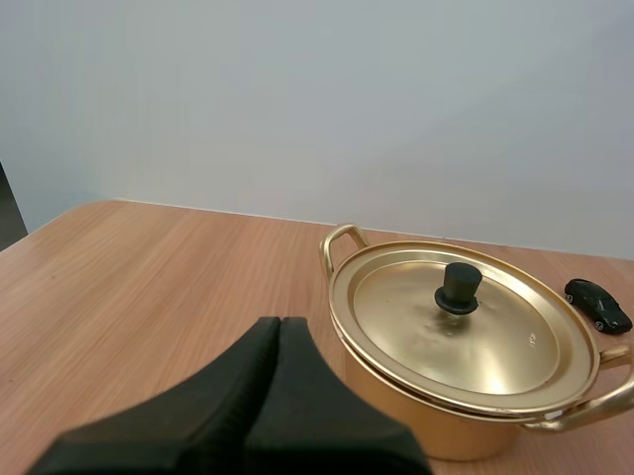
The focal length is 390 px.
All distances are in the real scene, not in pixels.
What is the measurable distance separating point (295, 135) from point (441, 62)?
0.577 ft

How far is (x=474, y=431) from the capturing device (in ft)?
0.699

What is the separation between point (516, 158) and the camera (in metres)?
0.442

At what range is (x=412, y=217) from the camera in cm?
49.1

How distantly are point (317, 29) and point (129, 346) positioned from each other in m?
0.346

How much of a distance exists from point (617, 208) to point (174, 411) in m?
0.553

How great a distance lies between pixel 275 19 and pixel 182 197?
24.9 cm

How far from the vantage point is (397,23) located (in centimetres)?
38.4

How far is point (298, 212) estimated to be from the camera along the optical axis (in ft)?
1.652

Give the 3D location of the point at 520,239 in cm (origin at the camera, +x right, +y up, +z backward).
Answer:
(25.2, -0.4, -49.1)

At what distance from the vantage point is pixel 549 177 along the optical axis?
44.9 cm

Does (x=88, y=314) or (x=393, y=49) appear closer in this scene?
(x=88, y=314)

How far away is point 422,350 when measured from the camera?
0.223 m

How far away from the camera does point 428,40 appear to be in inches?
15.37

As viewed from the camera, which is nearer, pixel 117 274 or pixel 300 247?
pixel 117 274

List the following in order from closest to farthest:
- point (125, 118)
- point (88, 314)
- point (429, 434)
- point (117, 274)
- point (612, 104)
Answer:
point (429, 434) → point (88, 314) → point (117, 274) → point (612, 104) → point (125, 118)

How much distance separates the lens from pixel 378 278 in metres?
0.288

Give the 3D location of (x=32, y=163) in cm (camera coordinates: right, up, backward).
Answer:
(-38.5, 9.6, -50.3)

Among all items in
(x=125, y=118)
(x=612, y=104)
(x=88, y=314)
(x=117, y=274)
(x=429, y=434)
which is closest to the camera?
(x=429, y=434)

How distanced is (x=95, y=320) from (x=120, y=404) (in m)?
0.096

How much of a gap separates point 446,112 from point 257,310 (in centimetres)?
29.3

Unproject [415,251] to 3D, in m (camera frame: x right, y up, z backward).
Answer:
(0.075, -0.013, -0.318)

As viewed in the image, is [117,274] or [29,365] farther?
[117,274]
